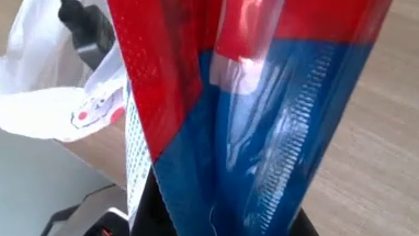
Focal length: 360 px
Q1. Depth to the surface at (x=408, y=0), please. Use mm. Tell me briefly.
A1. 472 mm from the camera.

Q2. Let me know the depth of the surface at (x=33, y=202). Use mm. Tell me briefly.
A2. Estimated at 1251 mm.

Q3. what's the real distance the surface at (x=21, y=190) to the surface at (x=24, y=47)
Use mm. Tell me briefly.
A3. The distance is about 979 mm.

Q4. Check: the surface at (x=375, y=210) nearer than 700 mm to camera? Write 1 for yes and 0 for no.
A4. 1

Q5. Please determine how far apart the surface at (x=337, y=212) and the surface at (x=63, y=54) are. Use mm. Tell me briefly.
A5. It's about 425 mm.

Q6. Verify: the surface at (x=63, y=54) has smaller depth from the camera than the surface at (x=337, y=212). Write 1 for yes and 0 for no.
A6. 0

